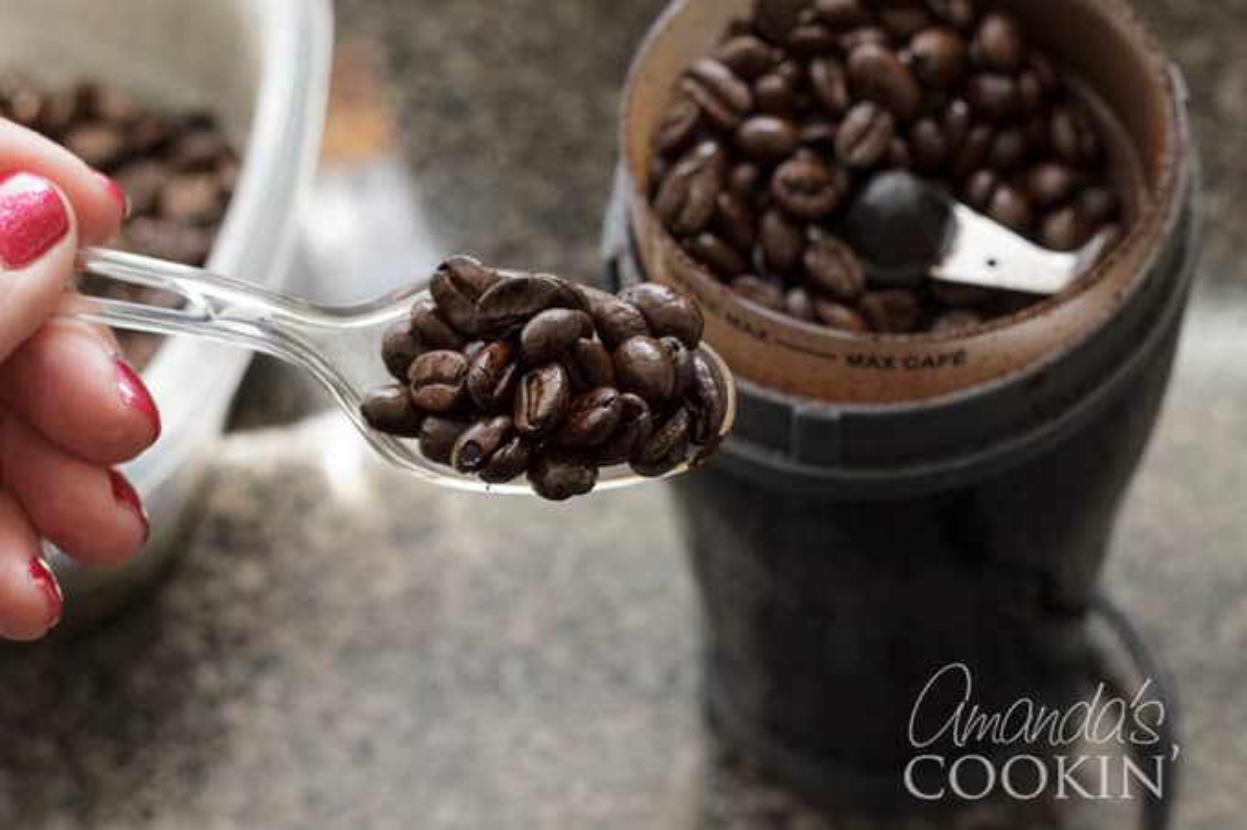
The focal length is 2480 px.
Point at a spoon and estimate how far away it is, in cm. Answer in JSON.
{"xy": [307, 347], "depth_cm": 37.8}
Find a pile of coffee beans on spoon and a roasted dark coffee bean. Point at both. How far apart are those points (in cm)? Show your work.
Pile of coffee beans on spoon: pixel (551, 378), depth ≈ 35.7 cm
Roasted dark coffee bean: pixel (521, 303), depth ≈ 36.1 cm
Gap in the image plane ≈ 1.2 cm
Depth gap = 36.1 - 35.7 = 0.4 cm
Straight-line distance = √(gap in the image plane² + depth gap²) = √(1.2² + 0.4²) = 1.3 cm
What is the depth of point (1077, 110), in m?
0.43
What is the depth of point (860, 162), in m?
0.41
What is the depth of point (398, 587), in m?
0.55
